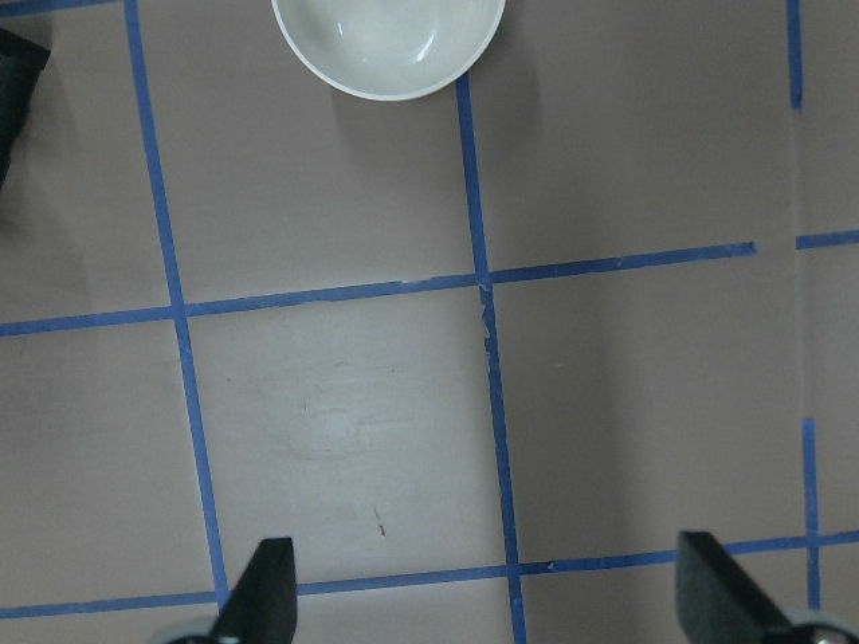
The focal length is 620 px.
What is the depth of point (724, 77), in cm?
45.5
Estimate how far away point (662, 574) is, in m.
0.50
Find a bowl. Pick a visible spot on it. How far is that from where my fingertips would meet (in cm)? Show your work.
Where the fingertips would meet: pixel (481, 547), depth ≈ 16.0 cm
Bowl: pixel (383, 50), depth ≈ 45.3 cm
Forward = object depth - fingertip depth = 45.3 - 16.0 = 29.3 cm
Right of the fingertips ≈ -4.9 cm
Down from the fingertips ≈ -25.7 cm
Straight-line distance = sqrt(forward^2 + right^2 + down^2) = sqrt(29.3^2 + (-4.9)^2 + (-25.7)^2) = 39.3 cm
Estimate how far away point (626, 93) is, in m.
0.46
